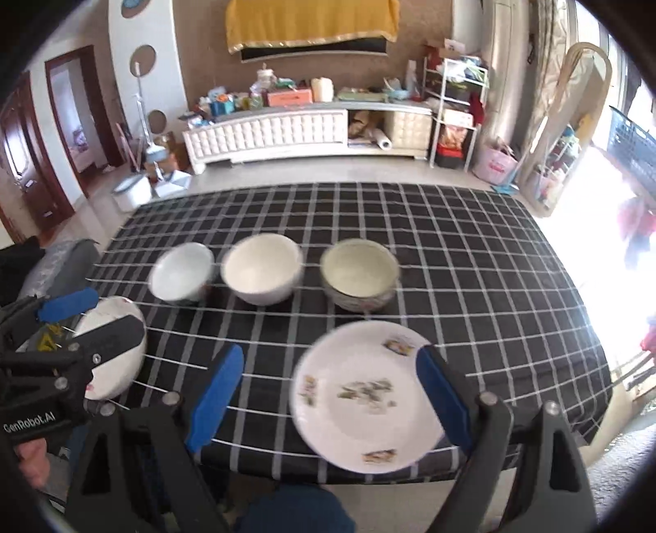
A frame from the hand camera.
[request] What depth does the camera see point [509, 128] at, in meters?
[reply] 1.203 meters
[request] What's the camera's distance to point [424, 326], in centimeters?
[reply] 31.9 centimeters
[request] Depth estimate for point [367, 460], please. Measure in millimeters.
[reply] 201 millimeters
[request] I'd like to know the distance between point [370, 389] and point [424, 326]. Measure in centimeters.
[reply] 11.7 centimeters
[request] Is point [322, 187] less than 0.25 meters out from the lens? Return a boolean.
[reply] false
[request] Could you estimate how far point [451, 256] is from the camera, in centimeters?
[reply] 40.3 centimeters
